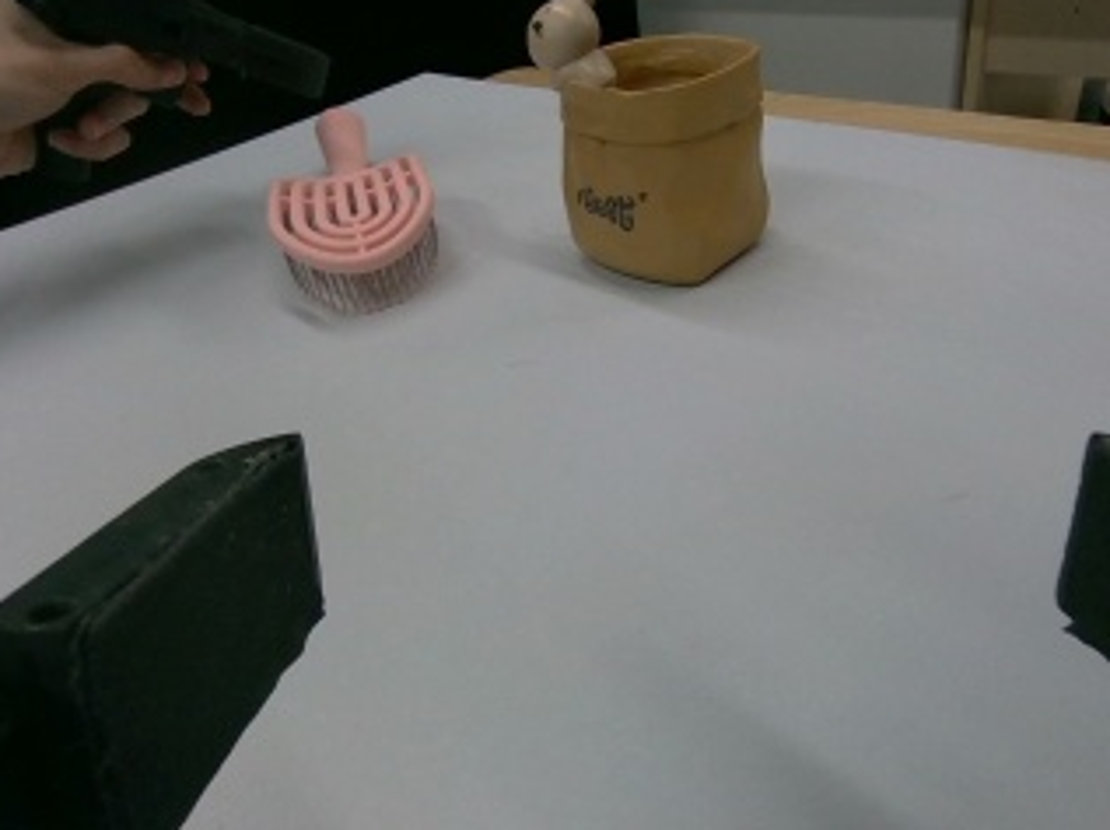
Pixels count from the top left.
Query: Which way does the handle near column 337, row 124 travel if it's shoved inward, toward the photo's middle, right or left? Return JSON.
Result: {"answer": "right"}
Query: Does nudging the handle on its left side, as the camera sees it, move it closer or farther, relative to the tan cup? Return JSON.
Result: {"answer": "closer"}
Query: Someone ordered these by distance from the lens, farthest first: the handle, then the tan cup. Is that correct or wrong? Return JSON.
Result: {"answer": "correct"}
